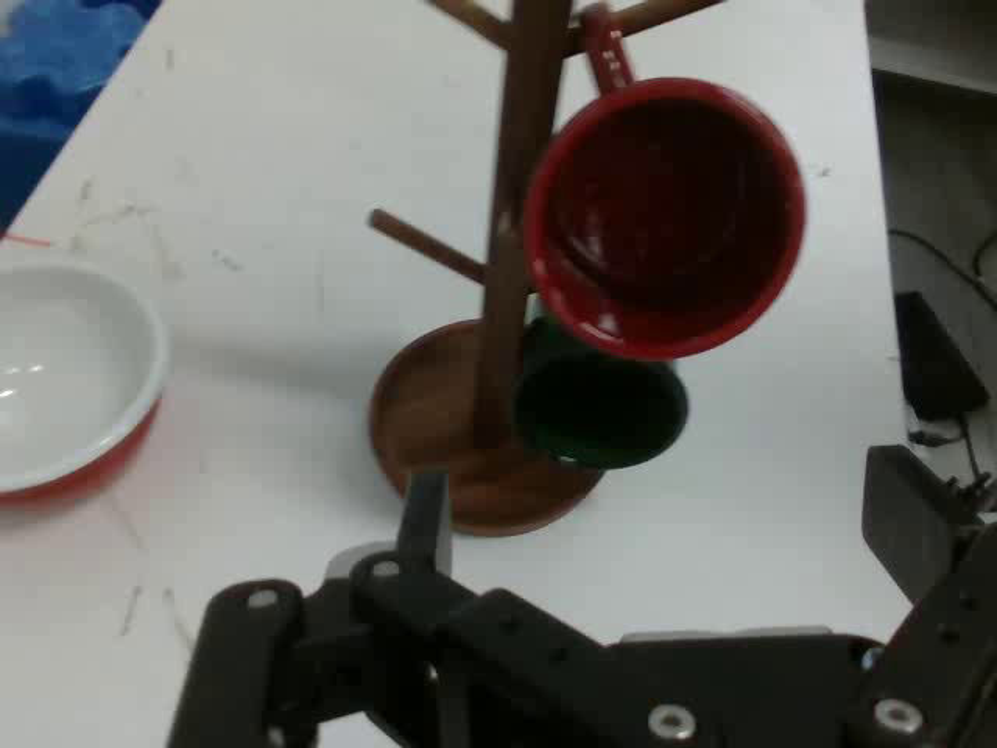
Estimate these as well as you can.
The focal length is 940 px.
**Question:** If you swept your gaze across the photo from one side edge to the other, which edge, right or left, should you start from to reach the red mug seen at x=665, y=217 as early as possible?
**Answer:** Right.

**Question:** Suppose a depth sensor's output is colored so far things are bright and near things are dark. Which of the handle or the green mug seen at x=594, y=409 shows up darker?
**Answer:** The handle.

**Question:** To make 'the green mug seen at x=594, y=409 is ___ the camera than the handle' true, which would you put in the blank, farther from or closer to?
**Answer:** Farther from.

